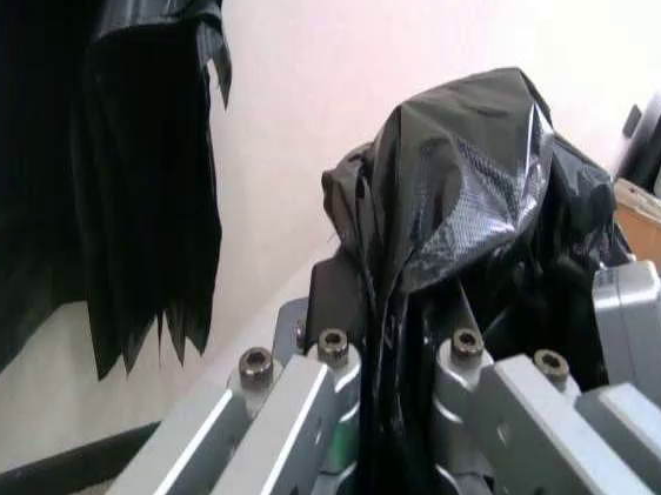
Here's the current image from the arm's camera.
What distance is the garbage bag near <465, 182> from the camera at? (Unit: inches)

4.2

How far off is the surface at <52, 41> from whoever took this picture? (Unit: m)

0.246

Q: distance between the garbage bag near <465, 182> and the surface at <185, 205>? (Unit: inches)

11.4

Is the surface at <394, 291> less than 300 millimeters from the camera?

Yep.

